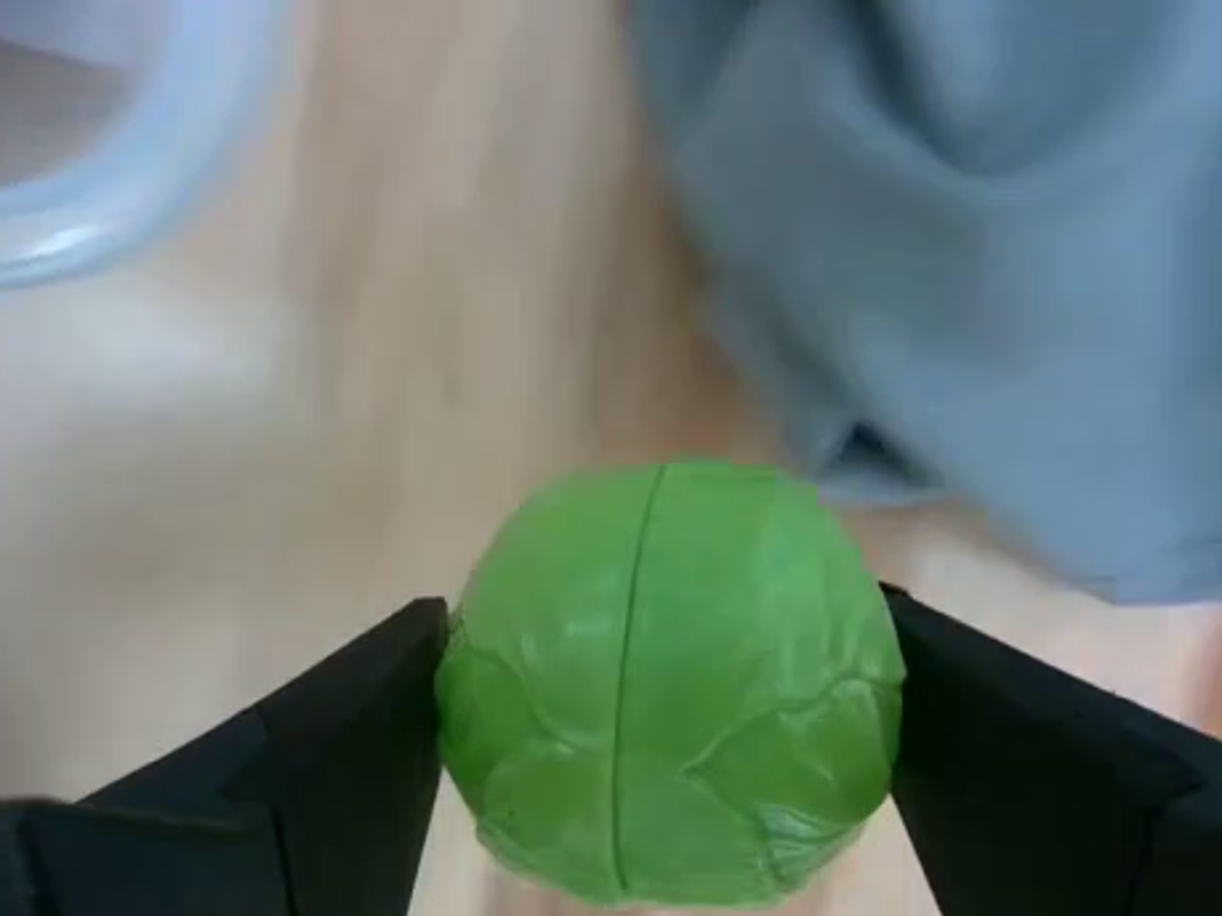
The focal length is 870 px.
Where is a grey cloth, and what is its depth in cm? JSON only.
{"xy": [1050, 198], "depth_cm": 11.4}
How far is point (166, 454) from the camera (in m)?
0.14
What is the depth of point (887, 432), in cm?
13.8
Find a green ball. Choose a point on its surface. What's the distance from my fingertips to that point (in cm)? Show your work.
Where the fingertips would meet: at (650, 633), depth ≈ 11.0 cm
Green ball: at (672, 675), depth ≈ 7.9 cm
Ahead = object depth − fingertip depth = 7.9 − 11.0 = -3.1 cm
Right of the fingertips ≈ -0.1 cm
Down from the fingertips ≈ -0.1 cm
Total distance = √(ahead² + right² + down²) = √((-3.1)² + (-0.1)² + (-0.1)²) = 3.1 cm
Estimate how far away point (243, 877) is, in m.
0.06
